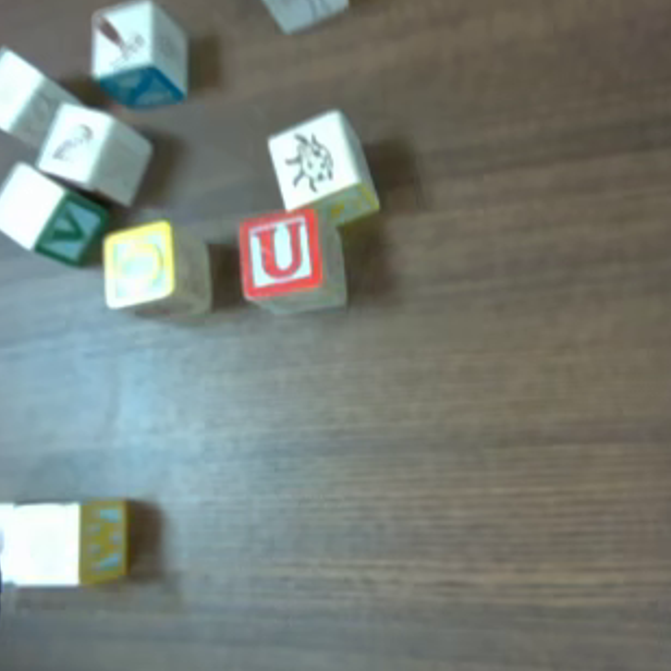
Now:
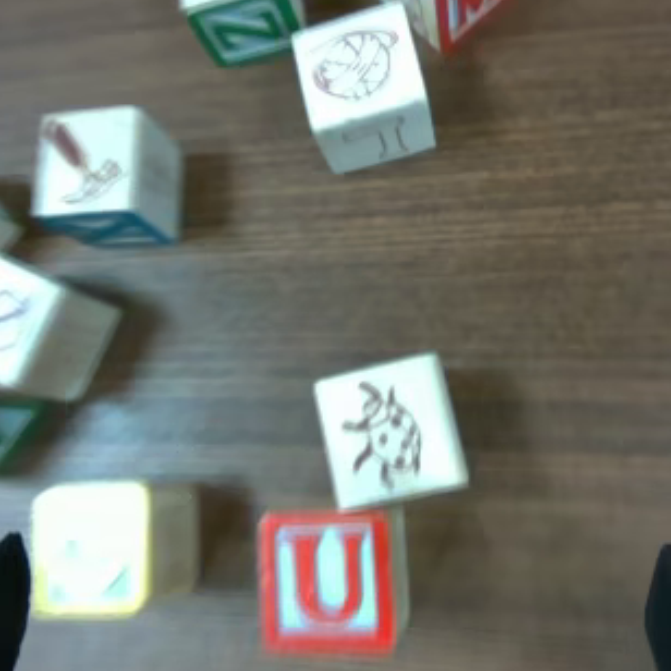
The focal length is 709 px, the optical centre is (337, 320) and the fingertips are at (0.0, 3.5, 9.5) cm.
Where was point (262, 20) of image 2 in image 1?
out of view
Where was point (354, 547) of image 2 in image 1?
[295, 231]
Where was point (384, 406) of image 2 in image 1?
[309, 146]
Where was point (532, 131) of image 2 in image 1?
out of view
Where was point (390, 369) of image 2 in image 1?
[312, 124]
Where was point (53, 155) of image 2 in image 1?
[101, 39]
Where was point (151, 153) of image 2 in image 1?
[164, 33]
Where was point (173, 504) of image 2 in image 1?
[191, 246]
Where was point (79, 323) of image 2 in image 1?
[127, 145]
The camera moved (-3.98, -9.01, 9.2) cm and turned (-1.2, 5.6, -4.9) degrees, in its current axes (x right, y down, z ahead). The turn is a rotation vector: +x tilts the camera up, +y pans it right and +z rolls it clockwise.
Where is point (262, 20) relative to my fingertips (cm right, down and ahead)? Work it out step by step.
Match in image 1: out of view, so can't triangulate
Depth ~ 20.5 cm
Right of the camera = (x - centre x) * depth / focal length = (262 - 337) * 20.5 / 709 = -2.2 cm
Down from the camera = (y - centre y) * depth / focal length = (20 - 320) * 20.5 / 709 = -8.7 cm
From the fingertips = (right, down, depth) - fingertips = (-2.2, -8.7, 20.5) - (0.0, 3.5, 9.5) = (-2.2, -12.2, 11.0) cm
Between the fingers? no
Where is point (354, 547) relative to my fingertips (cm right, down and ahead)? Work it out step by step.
Match in image 1: (295, 231)
Lens distortion: small
Without the rotation = (295, 231) rotated by (1.2, -5.6, 4.9) degrees = (233, 209)
Parallax in y = 209 - 547 = -338 px
Pixels from centre = 209 - 320 = -111 px
Depth = (focal length * move down - pixels from centre * move ahead) / parallax = (709 * (-9.01) - (-111) * 9.2) / (-338) = (-6388.09 - (-1021.2)) / (-338) = -5366.89 / (-338) = 15.9 cm
Right of the camera = (x - centre x) * depth / focal length = (354 - 337) * 15.9 / 709 = 0.4 cm
Down from the camera = (y - centre y) * depth / focal length = (547 - 320) * 15.9 / 709 = 5.1 cm
From the fingertips = (right, down, depth) - fingertips = (0.4, 5.1, 15.9) - (0.0, 3.5, 9.5) = (0.4, 1.6, 6.4) cm
Between the fingers? no
